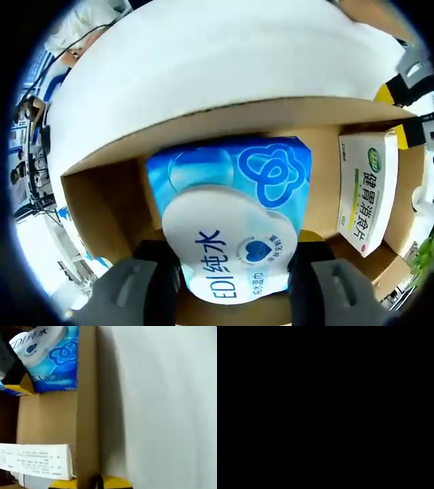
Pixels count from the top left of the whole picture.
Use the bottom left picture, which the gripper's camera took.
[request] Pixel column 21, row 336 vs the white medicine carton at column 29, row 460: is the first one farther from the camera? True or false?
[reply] true
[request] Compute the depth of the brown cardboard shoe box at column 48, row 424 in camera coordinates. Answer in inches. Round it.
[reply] It's 6 in away.
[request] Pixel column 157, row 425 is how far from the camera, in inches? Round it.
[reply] It's about 6 in away.
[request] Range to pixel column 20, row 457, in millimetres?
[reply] It's 90 mm away.
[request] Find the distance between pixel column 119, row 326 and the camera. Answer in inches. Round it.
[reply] Around 8 in.
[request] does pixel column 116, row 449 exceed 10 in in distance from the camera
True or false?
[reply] false
